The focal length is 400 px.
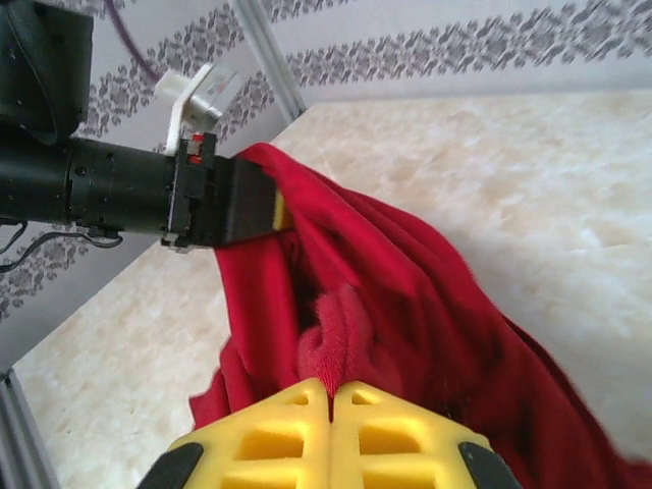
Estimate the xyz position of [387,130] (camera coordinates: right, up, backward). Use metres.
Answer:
(0.098, 0.188, -0.638)

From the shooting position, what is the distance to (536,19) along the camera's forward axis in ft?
1.633

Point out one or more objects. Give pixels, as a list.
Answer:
- t-shirt (336, 340)

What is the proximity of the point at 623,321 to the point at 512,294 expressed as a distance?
0.078 metres

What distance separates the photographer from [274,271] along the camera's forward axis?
0.271 meters

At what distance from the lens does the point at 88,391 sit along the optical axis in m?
0.462

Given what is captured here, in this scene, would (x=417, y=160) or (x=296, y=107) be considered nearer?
(x=417, y=160)

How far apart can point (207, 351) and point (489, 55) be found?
1.784 ft

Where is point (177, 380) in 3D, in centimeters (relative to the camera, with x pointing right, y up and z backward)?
(-15.6, -13.8, -41.9)

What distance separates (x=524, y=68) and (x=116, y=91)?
0.624 metres

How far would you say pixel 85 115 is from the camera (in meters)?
0.227

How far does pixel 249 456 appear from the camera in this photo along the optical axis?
0.068 m

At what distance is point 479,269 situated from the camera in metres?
0.373

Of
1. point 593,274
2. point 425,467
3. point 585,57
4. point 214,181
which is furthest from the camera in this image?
point 585,57

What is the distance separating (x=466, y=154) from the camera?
1.677ft

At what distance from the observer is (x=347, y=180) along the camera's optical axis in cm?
57.6

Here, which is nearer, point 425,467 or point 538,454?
point 425,467

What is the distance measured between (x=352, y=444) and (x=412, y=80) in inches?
27.46
